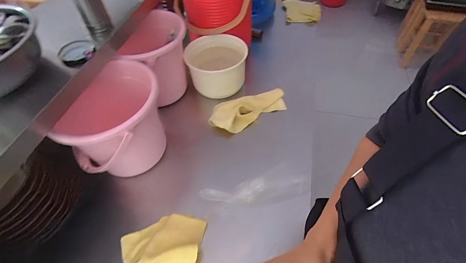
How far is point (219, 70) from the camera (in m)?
0.778
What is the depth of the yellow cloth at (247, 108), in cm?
78.1
